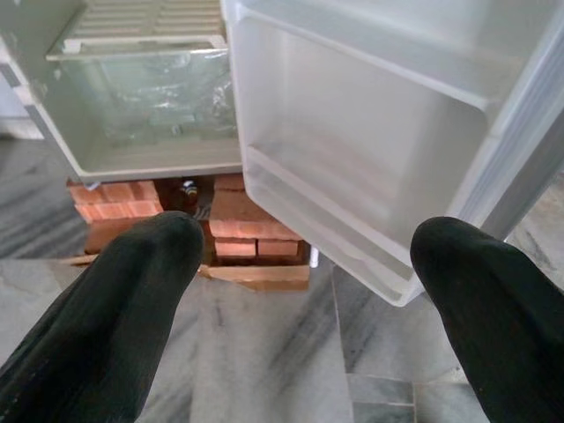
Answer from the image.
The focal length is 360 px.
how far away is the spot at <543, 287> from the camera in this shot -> 6.4cm
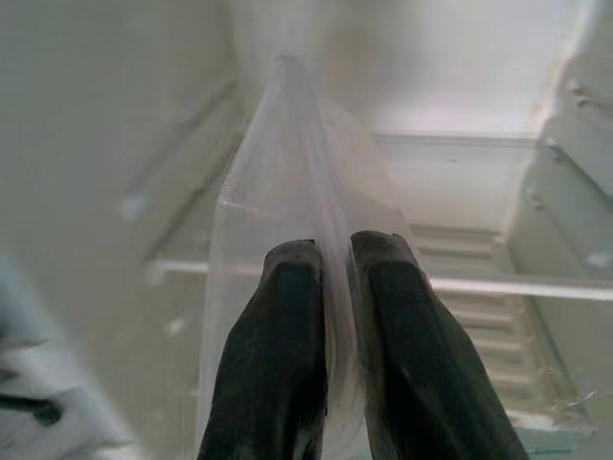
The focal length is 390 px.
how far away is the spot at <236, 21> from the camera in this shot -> 40.1cm
